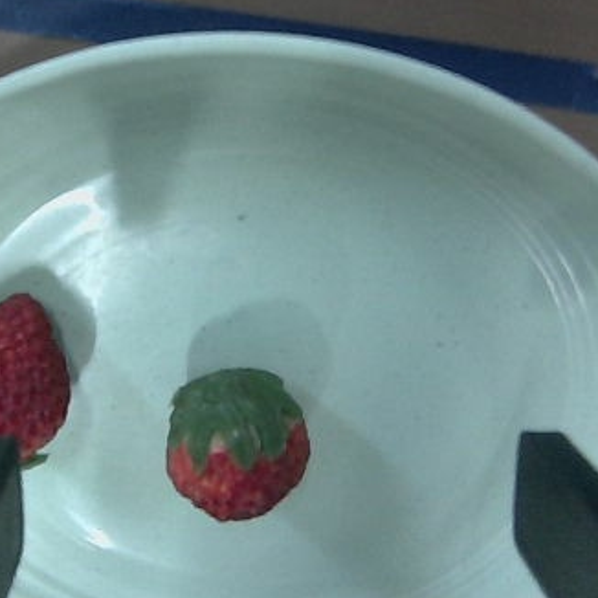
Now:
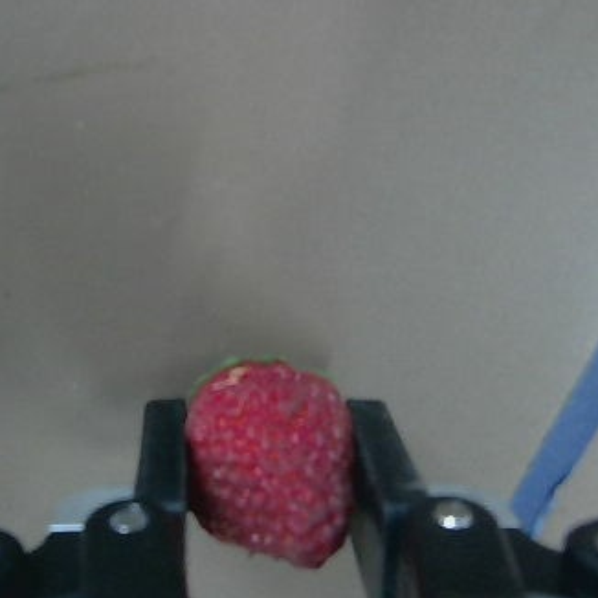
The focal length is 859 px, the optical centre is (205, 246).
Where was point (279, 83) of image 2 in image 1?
out of view
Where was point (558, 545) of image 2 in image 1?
out of view
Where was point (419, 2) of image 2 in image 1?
out of view
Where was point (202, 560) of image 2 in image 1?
out of view
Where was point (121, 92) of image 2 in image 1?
out of view
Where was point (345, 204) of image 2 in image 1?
out of view
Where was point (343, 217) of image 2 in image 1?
out of view
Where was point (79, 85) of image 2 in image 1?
out of view
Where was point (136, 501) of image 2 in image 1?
on the gripper
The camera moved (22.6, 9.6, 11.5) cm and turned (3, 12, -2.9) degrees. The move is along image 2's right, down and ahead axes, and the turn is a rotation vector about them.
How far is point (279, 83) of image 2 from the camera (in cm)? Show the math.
Match in image 1: out of view, so can't triangulate
Depth by eye ~ 13.0 cm
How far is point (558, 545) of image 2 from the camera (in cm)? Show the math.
Match in image 1: out of view, so can't triangulate
Depth by eye ~ 18.4 cm
